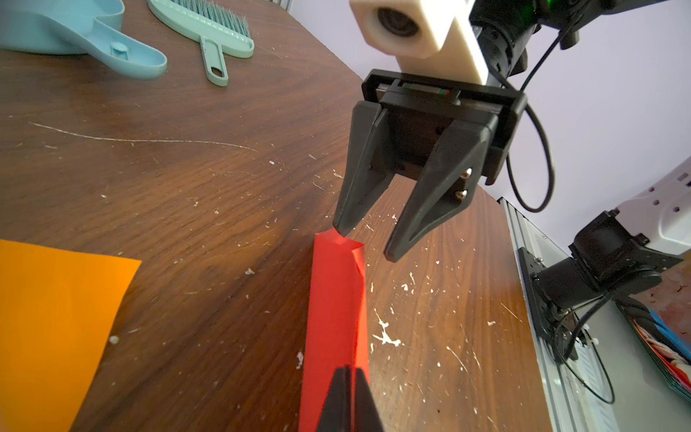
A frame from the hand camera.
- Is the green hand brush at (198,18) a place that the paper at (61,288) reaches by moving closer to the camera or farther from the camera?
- Farther
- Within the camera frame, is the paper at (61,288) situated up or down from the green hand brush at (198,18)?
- Down
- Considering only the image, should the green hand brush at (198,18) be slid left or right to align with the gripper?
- Right
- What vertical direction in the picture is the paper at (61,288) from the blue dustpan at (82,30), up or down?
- Down
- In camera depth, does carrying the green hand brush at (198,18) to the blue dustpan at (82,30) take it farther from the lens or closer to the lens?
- Closer
